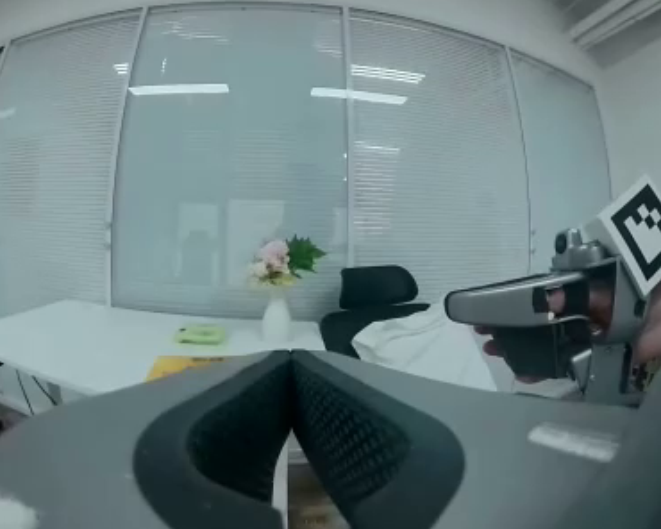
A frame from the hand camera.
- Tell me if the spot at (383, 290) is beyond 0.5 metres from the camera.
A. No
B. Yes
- B
